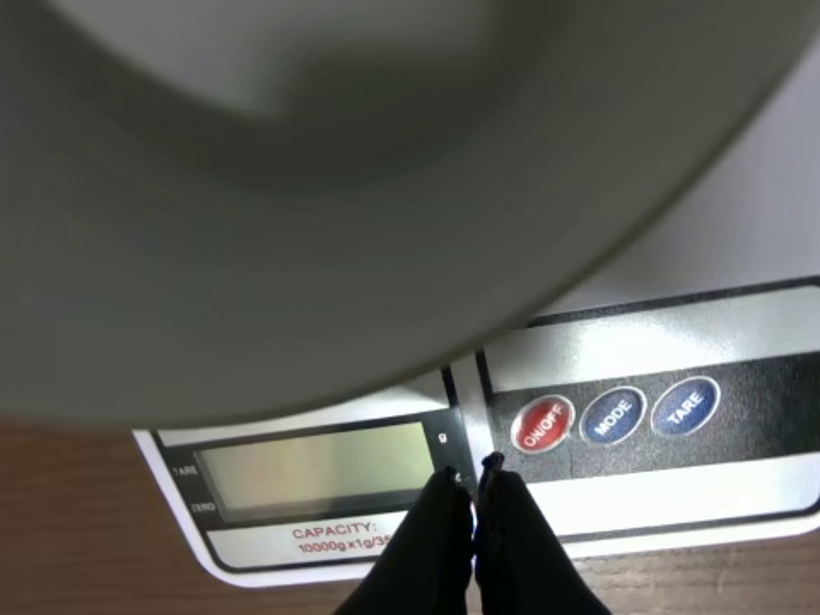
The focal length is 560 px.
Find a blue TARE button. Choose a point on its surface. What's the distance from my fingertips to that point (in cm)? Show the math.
Where the fingertips would meet: at (470, 505), depth ≈ 9.5 cm
Blue TARE button: at (685, 407), depth ≈ 11.1 cm
Ahead = object depth - fingertip depth = 11.1 - 9.5 = 1.6 cm
Right of the fingertips ≈ 4.3 cm
Down from the fingertips ≈ -1.4 cm
Straight-line distance = √(ahead² + right² + down²) = √(1.6² + 4.3² + (-1.4)²) = 4.8 cm
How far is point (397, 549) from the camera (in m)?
0.07
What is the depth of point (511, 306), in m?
0.04
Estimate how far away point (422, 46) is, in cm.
9.6
